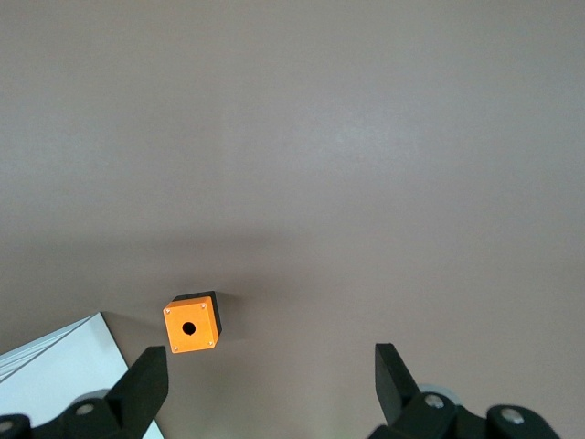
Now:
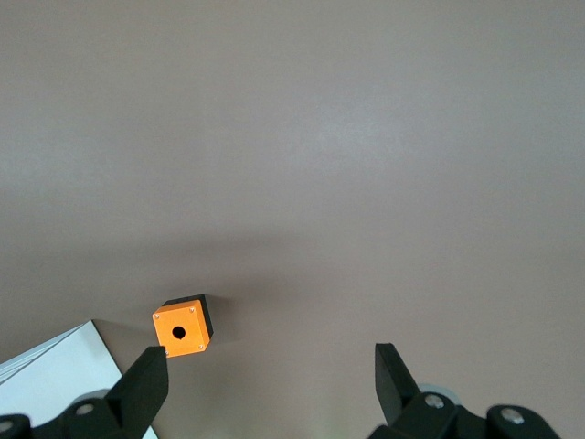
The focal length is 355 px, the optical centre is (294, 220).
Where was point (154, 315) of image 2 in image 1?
[165, 310]
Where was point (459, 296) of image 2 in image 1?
[468, 303]
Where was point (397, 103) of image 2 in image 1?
[415, 109]
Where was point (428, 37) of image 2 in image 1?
[449, 44]
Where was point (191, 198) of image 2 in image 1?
[206, 195]
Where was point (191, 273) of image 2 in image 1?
[202, 269]
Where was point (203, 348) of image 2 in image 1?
[212, 345]
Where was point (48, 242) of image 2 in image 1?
[60, 233]
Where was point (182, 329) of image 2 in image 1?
[192, 325]
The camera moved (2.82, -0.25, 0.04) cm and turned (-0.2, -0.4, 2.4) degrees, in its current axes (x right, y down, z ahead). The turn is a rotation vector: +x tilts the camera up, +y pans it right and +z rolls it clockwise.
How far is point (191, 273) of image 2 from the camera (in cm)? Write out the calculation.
In image 1: (202, 269)
Lens distortion: small
Without the rotation = (202, 269) rotated by (0.2, 0.4, -2.4) degrees = (207, 271)
Disparity in x = 207 - 191 = 16 px
Pixels from centre = 207 - 294 = -87 px
Depth = (focal length · move right - pixels from centre · move ahead) / disparity = (355 · 2.82 - (-87) · 0.04) / 16 = (1001.1 - (-3.48)) / 16 = 1004.58 / 16 = 62.8 cm
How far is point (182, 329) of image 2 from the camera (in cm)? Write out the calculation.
In image 1: (192, 325)
Lens distortion: small
Without the rotation = (192, 325) rotated by (0.2, 0.4, -2.4) degrees = (199, 328)
Disparity in x = 199 - 182 = 17 px
Pixels from centre = 199 - 294 = -95 px
Depth = (focal length · move right - pixels from centre · move ahead) / disparity = (355 · 2.82 - (-95) · 0.04) / 17 = (1001.1 - (-3.8)) / 17 = 1004.9 / 17 = 59.1 cm
